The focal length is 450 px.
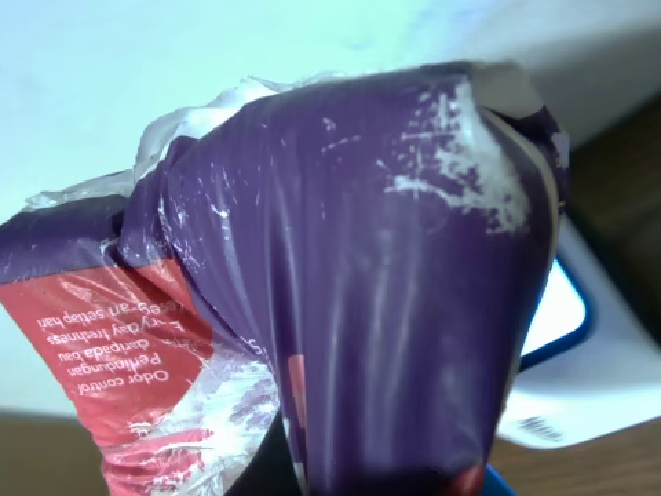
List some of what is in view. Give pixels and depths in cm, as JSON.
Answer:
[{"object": "scanner", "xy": [602, 360], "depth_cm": 17.3}, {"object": "crinkled packet", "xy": [354, 276], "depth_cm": 6.1}]

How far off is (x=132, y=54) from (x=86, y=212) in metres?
0.175

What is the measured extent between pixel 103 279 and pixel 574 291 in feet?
0.585

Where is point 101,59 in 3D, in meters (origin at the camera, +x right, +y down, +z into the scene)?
(-0.117, -0.096, 0.231)

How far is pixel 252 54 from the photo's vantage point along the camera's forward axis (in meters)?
0.226

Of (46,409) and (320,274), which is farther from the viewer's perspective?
(46,409)

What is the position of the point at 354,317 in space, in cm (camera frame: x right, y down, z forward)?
(0.3, 0.9, 6.1)

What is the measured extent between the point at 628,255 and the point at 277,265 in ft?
0.794

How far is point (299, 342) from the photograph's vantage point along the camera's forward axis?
2.59 inches

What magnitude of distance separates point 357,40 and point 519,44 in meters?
0.082

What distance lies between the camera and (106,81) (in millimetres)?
241

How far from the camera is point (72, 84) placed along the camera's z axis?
9.59 inches

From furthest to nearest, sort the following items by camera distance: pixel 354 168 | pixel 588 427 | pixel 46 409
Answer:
pixel 46 409 → pixel 588 427 → pixel 354 168

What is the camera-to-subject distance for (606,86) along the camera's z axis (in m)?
0.238

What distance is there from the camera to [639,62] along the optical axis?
22.6 cm

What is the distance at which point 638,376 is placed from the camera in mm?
166

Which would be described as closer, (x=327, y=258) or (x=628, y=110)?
(x=327, y=258)

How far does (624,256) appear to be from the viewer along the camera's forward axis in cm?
24.0
